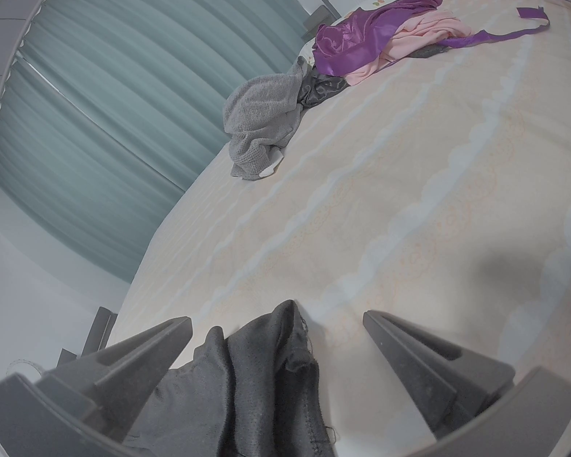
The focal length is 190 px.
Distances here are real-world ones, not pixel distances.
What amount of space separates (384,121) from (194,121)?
1.436 meters

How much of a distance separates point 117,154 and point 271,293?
178.1 cm

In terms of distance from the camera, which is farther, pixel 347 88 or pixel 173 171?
pixel 173 171

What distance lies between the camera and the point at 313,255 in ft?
0.428

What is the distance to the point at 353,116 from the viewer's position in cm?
20.1

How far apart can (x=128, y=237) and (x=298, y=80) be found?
6.853 feet

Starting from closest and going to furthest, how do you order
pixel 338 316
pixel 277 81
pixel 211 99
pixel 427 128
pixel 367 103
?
1. pixel 338 316
2. pixel 427 128
3. pixel 367 103
4. pixel 277 81
5. pixel 211 99

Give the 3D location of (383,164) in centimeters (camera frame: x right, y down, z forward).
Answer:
(7.5, -4.8, 13.1)

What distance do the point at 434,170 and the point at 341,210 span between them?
2.67 inches

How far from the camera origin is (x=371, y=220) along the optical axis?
4.47 inches

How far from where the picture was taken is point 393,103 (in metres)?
0.160

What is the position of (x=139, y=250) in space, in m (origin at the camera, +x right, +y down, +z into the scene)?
(-1.555, 0.243, 1.673)

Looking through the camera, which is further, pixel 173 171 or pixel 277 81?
pixel 173 171

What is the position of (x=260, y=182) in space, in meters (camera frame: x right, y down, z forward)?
(-0.036, -0.068, 0.274)

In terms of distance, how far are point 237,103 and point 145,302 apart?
1.676 feet

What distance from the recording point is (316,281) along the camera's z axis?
11.7 cm

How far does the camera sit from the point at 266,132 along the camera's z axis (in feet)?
0.907

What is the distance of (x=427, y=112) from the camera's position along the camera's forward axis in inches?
4.82

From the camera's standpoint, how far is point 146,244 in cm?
165.8

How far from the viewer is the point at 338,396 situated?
0.069 metres

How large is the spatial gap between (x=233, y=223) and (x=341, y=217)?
0.550ft

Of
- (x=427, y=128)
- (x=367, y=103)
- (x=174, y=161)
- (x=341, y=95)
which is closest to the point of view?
(x=427, y=128)

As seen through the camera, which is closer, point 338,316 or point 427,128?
point 338,316
